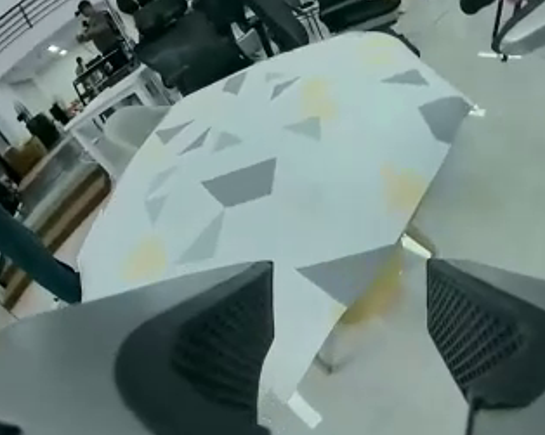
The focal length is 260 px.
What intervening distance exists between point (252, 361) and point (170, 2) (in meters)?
1.773

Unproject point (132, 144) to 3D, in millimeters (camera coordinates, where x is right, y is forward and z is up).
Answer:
(-371, 678, 166)

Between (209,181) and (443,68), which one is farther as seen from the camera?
(443,68)

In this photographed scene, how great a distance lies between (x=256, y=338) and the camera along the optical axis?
10.5cm

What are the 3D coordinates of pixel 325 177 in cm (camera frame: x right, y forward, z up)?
(5.1, 25.7, 3.8)

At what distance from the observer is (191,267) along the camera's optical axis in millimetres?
288

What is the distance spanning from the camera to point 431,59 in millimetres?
1302

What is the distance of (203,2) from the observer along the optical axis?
5.531 ft

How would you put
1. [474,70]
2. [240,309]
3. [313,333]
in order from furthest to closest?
[474,70] > [313,333] > [240,309]

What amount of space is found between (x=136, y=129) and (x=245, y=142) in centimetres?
51.7

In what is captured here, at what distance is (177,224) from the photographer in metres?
0.342

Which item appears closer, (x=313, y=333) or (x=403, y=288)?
(x=313, y=333)

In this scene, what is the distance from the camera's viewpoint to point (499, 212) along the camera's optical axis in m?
0.688

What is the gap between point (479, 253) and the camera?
680 millimetres

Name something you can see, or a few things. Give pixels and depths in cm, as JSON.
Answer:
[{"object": "tablecloth", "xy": [278, 158], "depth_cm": 31.2}]

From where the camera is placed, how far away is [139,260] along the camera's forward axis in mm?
346

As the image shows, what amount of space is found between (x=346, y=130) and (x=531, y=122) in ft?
3.770
